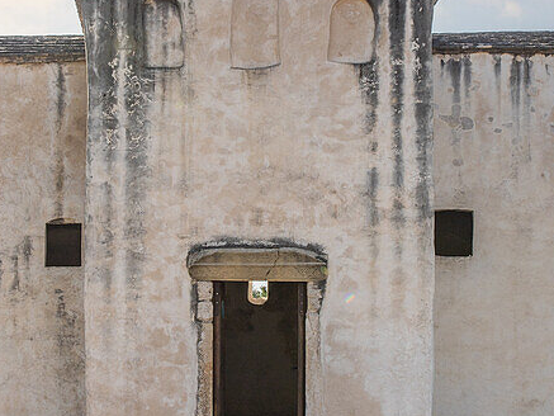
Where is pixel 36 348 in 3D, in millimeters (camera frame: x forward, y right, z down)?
(13894, -3322, 1922)

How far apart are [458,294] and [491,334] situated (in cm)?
70

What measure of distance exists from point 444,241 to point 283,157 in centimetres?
290

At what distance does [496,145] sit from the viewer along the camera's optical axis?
14.3 meters

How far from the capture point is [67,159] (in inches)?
556

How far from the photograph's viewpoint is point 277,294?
56.5 feet

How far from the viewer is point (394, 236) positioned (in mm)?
12641

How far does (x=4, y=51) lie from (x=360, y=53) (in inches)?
203

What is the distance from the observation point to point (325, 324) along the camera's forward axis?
12.6 metres

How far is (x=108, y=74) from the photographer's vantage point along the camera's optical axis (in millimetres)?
12851

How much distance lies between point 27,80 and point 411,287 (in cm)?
616

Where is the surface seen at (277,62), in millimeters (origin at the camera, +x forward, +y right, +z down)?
(12920, -1, -1883)

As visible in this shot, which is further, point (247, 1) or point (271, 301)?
point (271, 301)

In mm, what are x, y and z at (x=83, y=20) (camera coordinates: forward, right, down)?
(12969, -2537, -2447)

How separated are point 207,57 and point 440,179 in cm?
386

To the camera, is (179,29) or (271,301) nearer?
(179,29)

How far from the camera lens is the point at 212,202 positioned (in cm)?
1276

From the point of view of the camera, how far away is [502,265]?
14204 millimetres

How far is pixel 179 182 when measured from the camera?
1275 cm

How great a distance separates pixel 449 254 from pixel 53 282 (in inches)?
218
